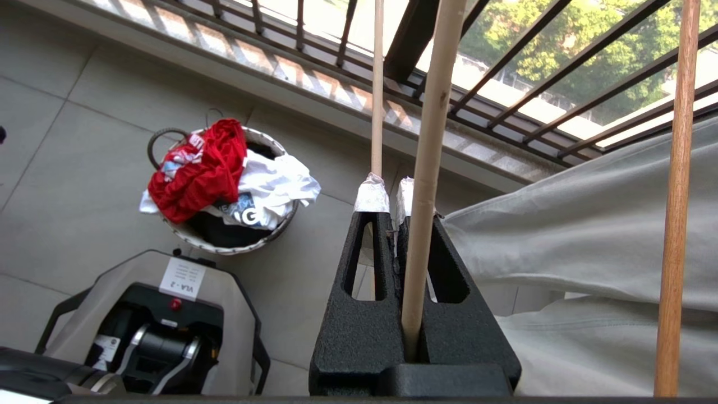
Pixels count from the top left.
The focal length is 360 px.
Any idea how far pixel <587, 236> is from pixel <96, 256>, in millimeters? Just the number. 1380
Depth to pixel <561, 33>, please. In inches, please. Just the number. 30.0
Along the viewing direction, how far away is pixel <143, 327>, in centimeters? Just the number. 101.0
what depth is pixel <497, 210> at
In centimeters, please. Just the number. 74.7
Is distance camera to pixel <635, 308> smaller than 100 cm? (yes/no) Yes
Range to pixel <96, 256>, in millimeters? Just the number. 1197
